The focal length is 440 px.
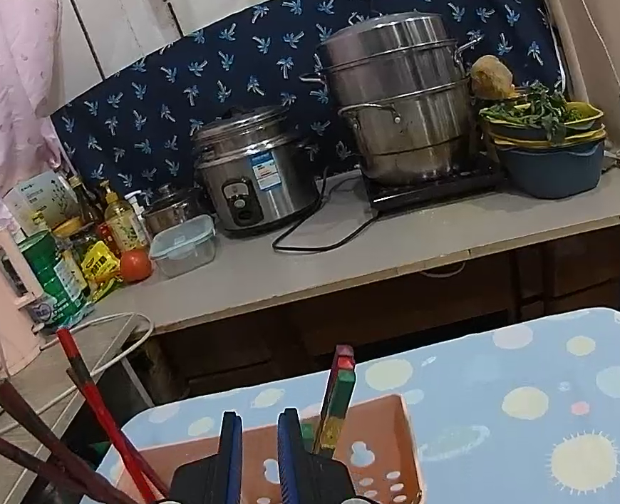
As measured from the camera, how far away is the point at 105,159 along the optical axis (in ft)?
4.032

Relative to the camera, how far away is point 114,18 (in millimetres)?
1133

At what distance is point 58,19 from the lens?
43.67 inches

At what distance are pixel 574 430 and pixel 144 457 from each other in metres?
0.355

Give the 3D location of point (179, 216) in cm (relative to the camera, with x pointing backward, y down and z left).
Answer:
(-110.9, -9.7, 33.3)

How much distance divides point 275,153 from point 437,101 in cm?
35.3

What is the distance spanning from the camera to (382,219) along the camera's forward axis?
0.849 metres

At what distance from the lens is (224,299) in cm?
72.5

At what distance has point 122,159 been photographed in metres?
1.231

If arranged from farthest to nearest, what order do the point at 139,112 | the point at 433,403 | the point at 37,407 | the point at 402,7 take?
the point at 139,112 > the point at 402,7 > the point at 37,407 > the point at 433,403

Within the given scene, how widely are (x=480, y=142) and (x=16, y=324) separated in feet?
3.178

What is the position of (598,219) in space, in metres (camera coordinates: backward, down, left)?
(-0.602, -0.070, -0.465)

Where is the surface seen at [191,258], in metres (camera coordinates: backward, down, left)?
(-0.898, 0.011, 0.245)

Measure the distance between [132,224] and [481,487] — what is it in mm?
1029

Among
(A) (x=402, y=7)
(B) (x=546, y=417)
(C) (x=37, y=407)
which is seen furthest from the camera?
(A) (x=402, y=7)

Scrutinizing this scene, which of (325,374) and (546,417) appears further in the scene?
(325,374)

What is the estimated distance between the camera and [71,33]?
1146 mm

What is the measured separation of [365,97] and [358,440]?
2.218ft

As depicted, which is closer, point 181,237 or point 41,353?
point 41,353

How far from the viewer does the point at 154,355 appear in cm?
85.2

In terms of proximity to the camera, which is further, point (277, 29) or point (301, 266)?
point (277, 29)

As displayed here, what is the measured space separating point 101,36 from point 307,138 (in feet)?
2.382

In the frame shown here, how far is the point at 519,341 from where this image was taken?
17.91 inches
